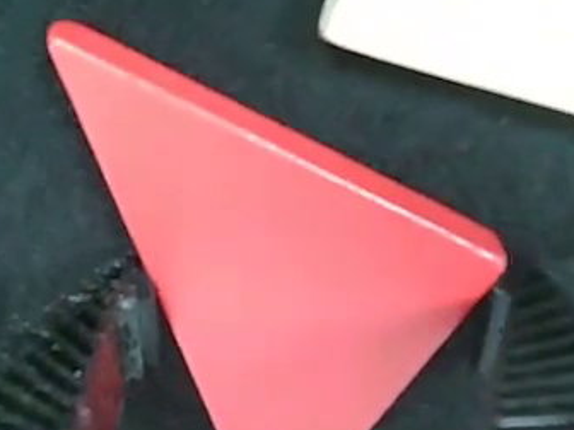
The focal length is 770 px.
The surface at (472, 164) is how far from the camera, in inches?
Roughly 4.7 in.
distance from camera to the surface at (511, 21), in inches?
Roughly 4.3 in.
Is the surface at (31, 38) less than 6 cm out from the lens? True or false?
False.
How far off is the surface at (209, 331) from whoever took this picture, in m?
Roughly 0.125 m.
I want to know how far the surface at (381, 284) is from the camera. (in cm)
Roughly 11.9 cm.
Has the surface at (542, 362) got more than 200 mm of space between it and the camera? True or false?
False.
